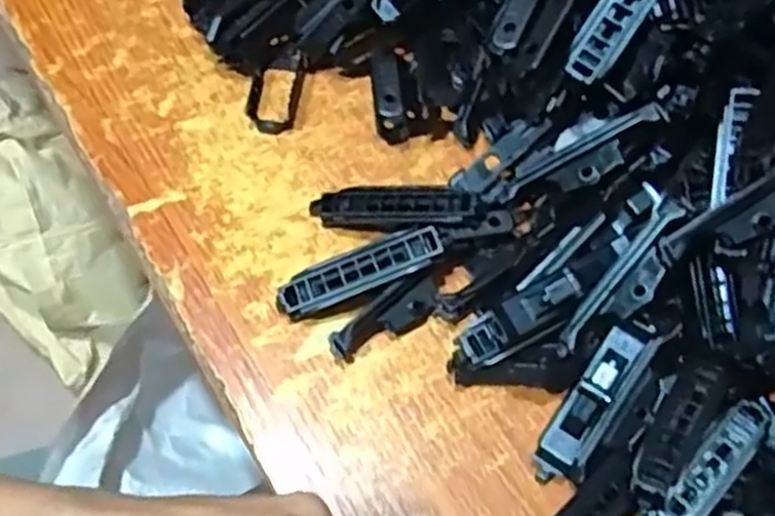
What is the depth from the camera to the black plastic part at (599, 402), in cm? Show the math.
Edges: (647, 327), (544, 482)
Real span across the view ≈ 7.9 cm
Apparent span = √((647 − 544)² + (482 − 327)²) = 186 px
Focal length ≈ 790 px
Distance from the camera = focal length × real span / apparent span = 790 × 7.9 / 186 = 33.6 cm
